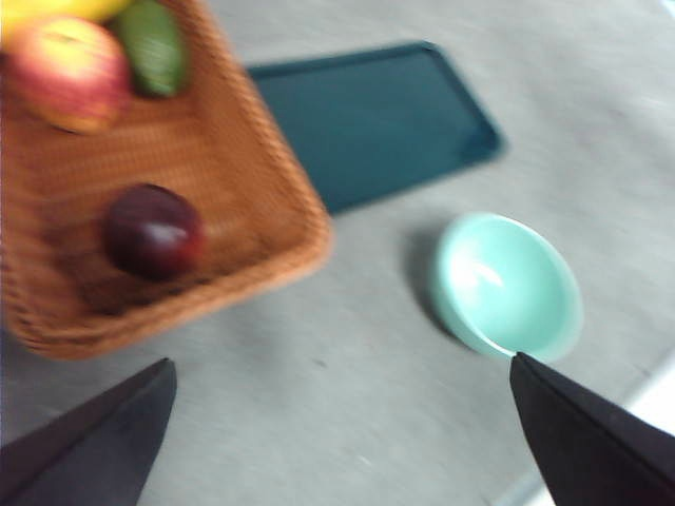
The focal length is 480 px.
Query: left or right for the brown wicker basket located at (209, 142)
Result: left
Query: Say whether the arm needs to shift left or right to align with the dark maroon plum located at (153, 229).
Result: left
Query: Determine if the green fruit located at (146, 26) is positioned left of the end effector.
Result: yes
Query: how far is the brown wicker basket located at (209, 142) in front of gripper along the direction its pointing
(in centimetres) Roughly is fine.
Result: about 30 centimetres
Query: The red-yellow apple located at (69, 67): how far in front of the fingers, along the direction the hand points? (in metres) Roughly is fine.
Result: about 0.23 metres
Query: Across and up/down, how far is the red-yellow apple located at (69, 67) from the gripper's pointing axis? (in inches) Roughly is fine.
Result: left by 7 inches and up by 3 inches
